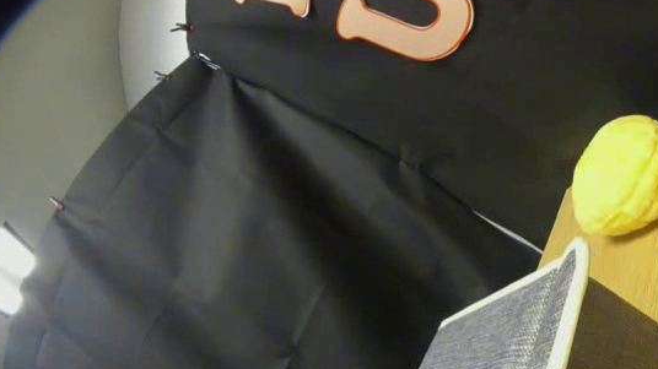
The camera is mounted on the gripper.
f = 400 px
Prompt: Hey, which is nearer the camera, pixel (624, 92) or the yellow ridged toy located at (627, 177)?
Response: the yellow ridged toy located at (627, 177)

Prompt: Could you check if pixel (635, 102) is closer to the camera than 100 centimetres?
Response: yes

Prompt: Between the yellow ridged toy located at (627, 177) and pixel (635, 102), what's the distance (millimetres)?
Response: 368 millimetres

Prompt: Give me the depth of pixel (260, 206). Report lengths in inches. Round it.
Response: 44 inches

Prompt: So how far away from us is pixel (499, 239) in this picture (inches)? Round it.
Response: 40 inches

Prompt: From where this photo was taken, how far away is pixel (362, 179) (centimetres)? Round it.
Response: 111 centimetres

